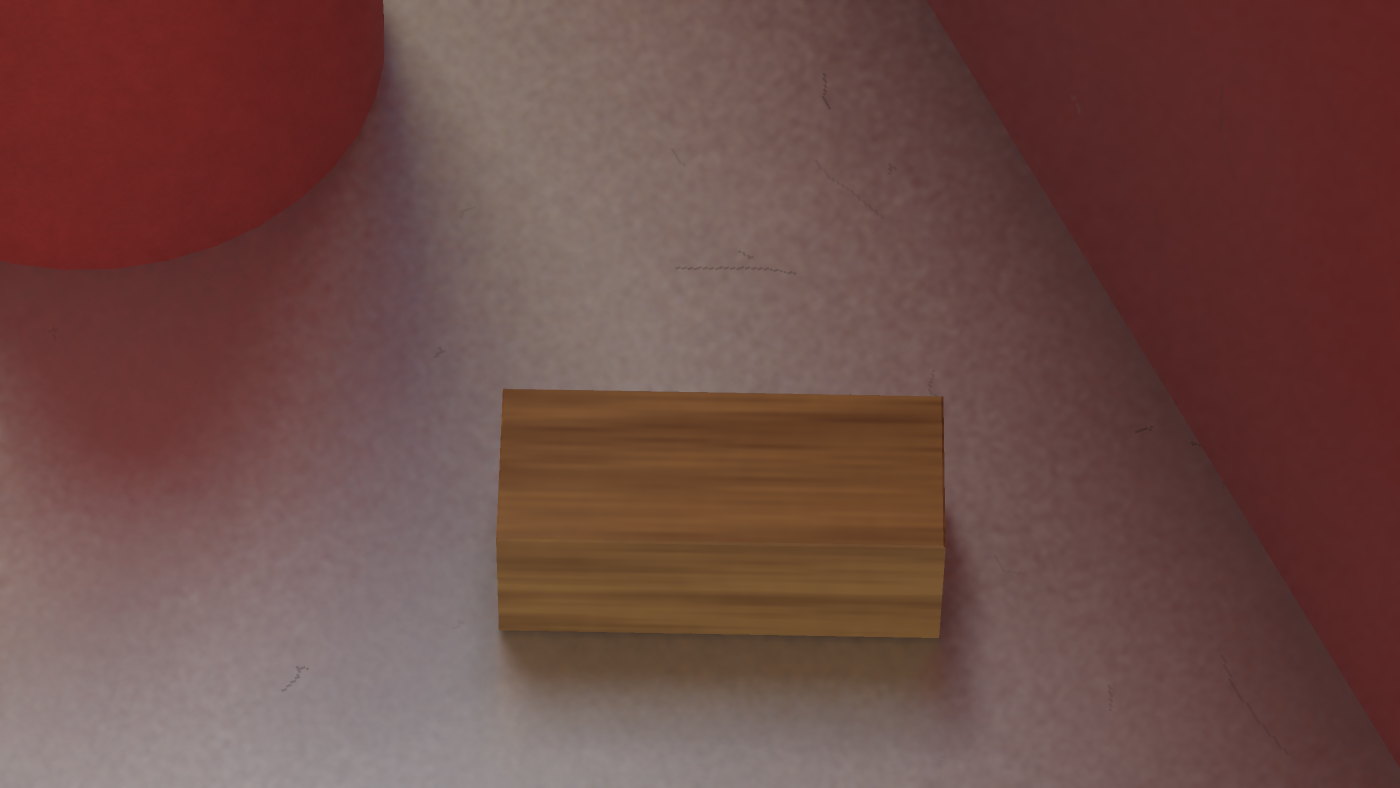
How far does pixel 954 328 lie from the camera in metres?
0.84

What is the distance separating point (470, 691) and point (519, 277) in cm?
7.3

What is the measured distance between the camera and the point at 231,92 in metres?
0.82

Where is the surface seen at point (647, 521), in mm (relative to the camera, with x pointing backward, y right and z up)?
(-787, -7, -17)

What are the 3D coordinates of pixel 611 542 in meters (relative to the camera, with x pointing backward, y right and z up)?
(-0.785, -0.012, -0.020)

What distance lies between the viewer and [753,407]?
31.47 inches

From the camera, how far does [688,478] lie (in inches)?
31.17

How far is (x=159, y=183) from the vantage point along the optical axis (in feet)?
2.72

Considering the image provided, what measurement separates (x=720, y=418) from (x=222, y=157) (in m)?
0.09

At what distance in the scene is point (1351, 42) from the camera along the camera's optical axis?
0.72 meters

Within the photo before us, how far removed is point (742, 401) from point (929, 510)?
3.1 cm

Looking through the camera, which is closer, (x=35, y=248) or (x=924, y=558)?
(x=924, y=558)

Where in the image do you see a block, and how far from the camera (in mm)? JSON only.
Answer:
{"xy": [721, 513], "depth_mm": 788}

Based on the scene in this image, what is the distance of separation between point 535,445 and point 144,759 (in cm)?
6.8

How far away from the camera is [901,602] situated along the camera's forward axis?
2.609 ft

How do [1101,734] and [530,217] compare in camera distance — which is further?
[530,217]

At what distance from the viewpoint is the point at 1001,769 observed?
789 millimetres
